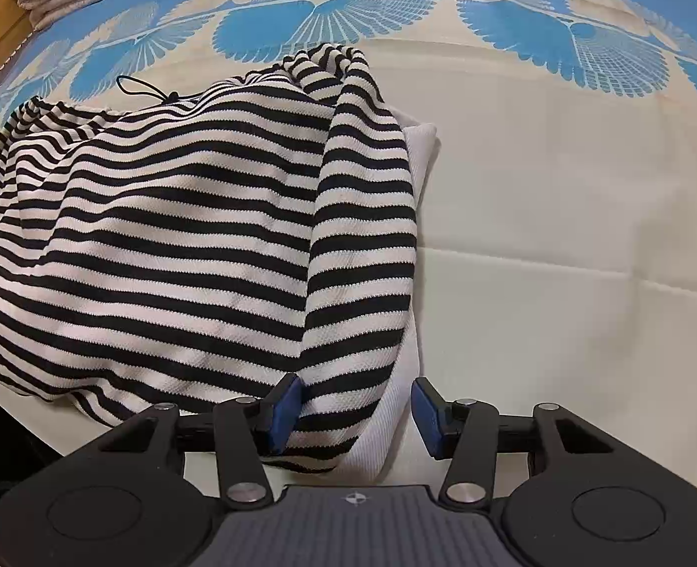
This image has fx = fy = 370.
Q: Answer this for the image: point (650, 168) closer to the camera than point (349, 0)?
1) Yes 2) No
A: 1) Yes
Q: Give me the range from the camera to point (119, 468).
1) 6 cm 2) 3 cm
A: 1) 6 cm
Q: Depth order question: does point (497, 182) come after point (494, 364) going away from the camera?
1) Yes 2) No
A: 1) Yes
